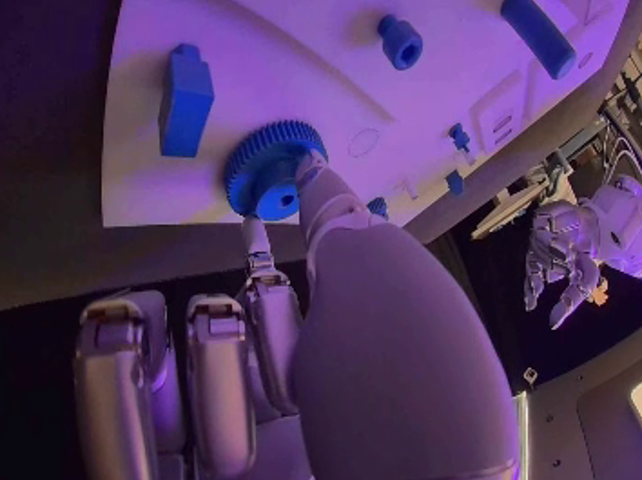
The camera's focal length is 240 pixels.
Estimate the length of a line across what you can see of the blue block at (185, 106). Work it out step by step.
Actual size ≈ 3.2 cm
Opposite edges: (179, 156), (194, 45)
Size in pixels = √((194 − 179)² + (156 − 45)²) = 112 px
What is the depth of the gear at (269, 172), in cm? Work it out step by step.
Actual size ≈ 5.3 cm
Opposite edges: (244, 215), (299, 122)
Size in pixels = √((299 − 244)² + (215 − 122)²) = 108 px
Distance = focal length × actual size / size in pixels = 240 × 5.3 / 108 = 11.8 cm
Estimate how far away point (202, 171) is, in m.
0.114
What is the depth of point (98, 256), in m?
0.128
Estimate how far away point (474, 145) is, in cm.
22.8
